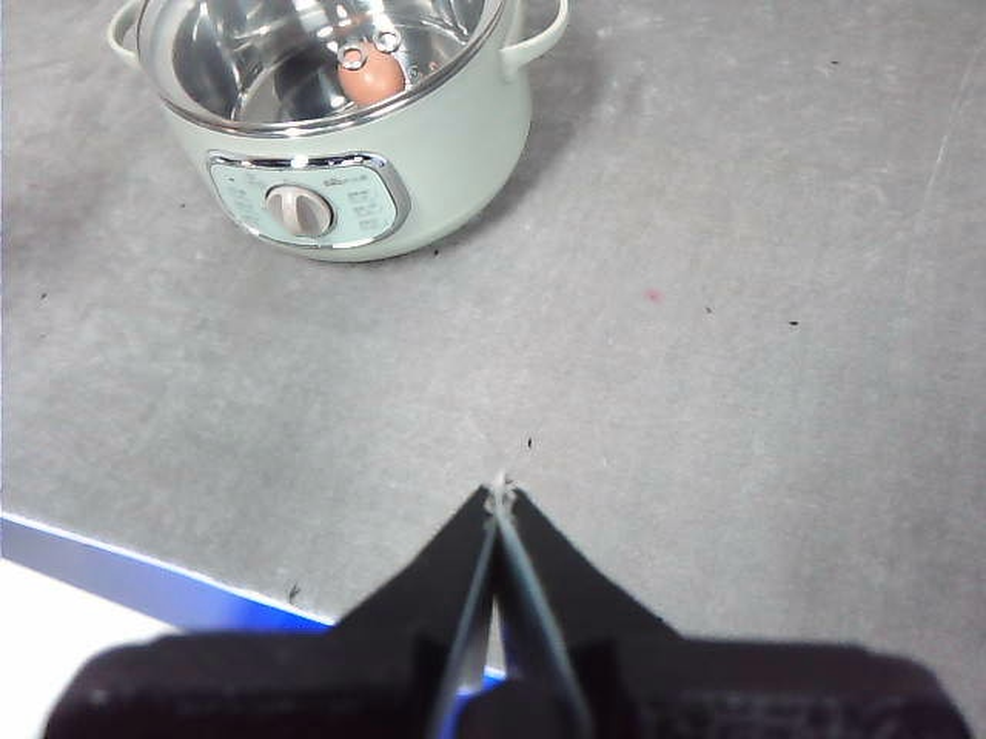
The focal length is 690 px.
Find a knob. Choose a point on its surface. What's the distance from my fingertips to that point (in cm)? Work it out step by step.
Where the fingertips would meet: at (510, 534), depth ≈ 12.3 cm
Knob: at (299, 208), depth ≈ 40.7 cm
Forward = object depth − fingertip depth = 40.7 − 12.3 = 28.4 cm
Right of the fingertips ≈ -12.1 cm
Down from the fingertips ≈ -12.3 cm
Straight-line distance = √(forward² + right² + down²) = √(28.4² + (-12.1)² + (-12.3)²) = 33.2 cm
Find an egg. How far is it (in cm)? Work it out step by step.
Location: (375, 80)
Edges: (341, 82), (397, 60)
Apparent size = √((397 − 341)² + (82 − 60)²) = 60 px
Actual size ≈ 4.3 cm
Distance = focal length × actual size ÷ apparent size = 690 × 4.3 ÷ 60 = 49.5 cm
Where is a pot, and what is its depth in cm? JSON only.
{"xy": [350, 130], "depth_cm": 37.7}
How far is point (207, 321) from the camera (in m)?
0.496
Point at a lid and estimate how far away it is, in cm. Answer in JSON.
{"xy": [241, 65], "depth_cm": 47.4}
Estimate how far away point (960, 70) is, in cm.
52.5
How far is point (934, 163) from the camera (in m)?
0.487
